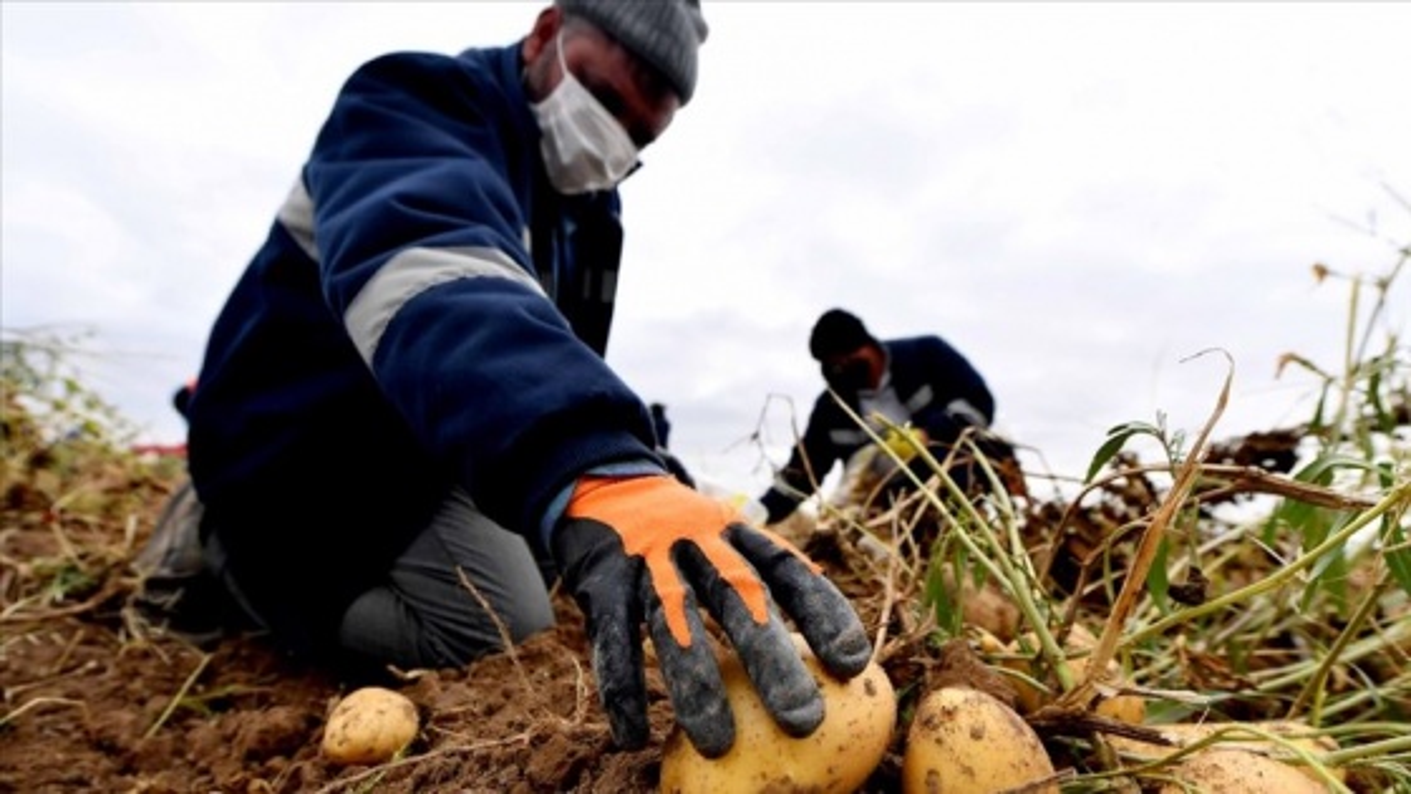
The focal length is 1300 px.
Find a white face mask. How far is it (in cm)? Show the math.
Pixel: (580, 137)
Edge pixels: (560, 34), (603, 187)
Apparent span = sqrt((603 - 560)**2 + (187 - 34)**2) = 159 px
Physical span ~ 19.5 cm
Depth = focal length * physical span / apparent span = 1300 * 19.5 / 159 = 159.4 cm
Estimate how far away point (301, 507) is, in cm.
142.8
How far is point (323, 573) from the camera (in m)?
1.446
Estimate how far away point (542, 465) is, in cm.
90.6
